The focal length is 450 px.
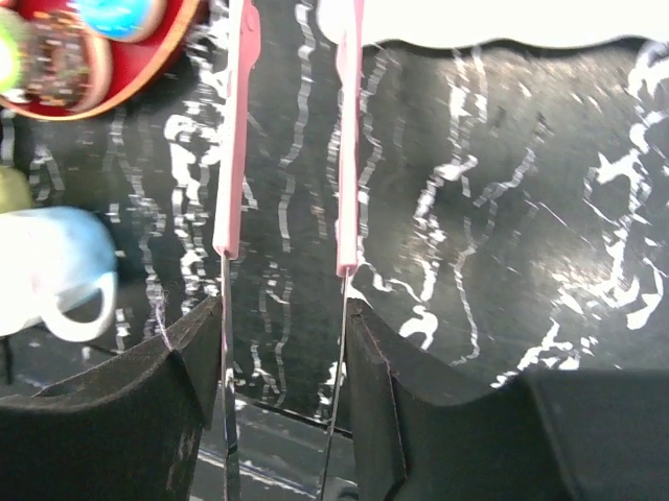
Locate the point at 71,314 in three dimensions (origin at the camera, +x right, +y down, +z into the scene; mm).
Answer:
(-245, 60, 405)

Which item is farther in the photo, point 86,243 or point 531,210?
point 86,243

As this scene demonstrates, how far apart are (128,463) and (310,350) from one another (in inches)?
10.89

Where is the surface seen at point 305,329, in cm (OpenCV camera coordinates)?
(-2.2, 5.8, 33.1)

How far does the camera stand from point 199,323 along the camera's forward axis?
11.3 cm

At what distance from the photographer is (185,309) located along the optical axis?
36.5 cm

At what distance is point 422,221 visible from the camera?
0.935 feet

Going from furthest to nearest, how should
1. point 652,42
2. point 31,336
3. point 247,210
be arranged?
point 31,336 > point 247,210 > point 652,42

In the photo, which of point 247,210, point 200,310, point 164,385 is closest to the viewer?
point 164,385

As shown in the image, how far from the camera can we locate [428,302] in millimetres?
296

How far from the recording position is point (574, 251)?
0.261m

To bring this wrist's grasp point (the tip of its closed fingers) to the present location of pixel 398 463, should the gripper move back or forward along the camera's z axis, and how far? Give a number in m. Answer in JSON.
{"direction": "back", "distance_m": 0.082}

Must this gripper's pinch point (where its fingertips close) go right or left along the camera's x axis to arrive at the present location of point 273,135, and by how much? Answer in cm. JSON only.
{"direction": "left", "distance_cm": 2.4}

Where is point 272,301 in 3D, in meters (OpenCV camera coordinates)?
(-0.047, 0.038, 0.335)

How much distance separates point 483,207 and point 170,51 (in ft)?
0.725

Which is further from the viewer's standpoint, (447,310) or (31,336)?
(31,336)

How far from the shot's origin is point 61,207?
1.269 feet

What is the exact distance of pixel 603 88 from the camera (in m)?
0.239

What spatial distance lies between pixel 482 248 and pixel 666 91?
116 millimetres

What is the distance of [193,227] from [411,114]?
181 millimetres

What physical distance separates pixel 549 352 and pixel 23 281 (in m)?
0.344

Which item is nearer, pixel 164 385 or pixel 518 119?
pixel 164 385

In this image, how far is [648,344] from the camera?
0.850 ft

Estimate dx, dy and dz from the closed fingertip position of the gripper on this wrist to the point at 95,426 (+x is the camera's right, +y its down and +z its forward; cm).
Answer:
(-1.1, 0.2, -9.7)

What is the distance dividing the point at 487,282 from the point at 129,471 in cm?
25.1

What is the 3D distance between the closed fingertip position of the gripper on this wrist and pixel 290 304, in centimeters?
18.4

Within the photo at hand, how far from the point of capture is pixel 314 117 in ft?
0.958
